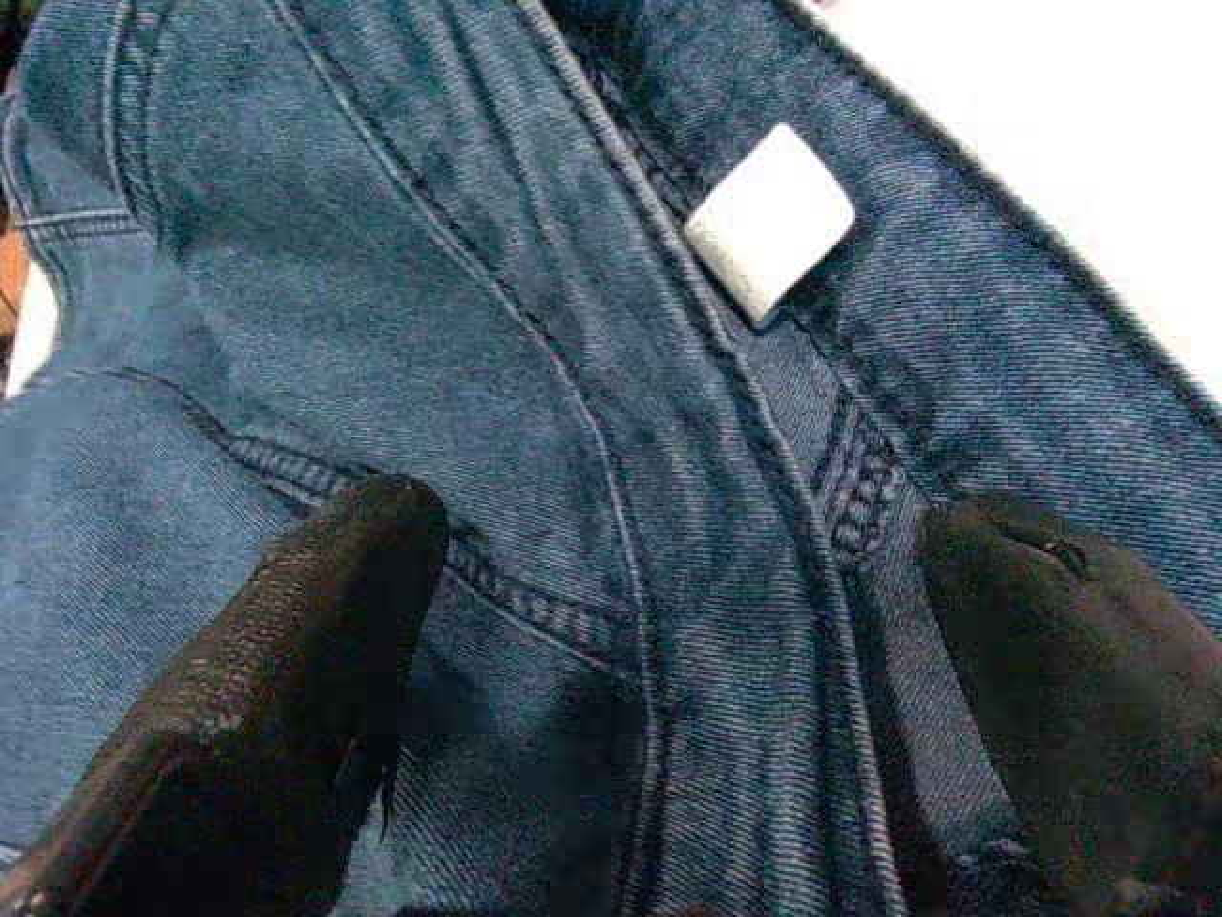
1. The small white label stays put; if you carried the pale denim garment @ <346, 239> there, would you move it right or left across the image?
Options: right | left
right
2. Hey, quick question: would the small white label be narrow enough for the gripper if the fingers open to 0.96 cm?
Options: No | Yes
No
